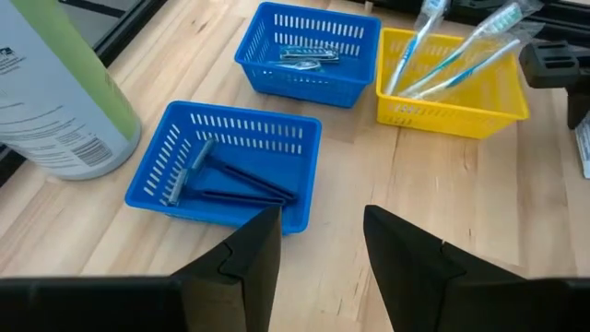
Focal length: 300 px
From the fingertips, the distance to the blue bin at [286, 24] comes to thirty-five centimetres.
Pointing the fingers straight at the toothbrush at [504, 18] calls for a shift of twenty centimetres to the right and ten centimetres up.
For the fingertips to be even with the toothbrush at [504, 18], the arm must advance twenty-four centimetres.
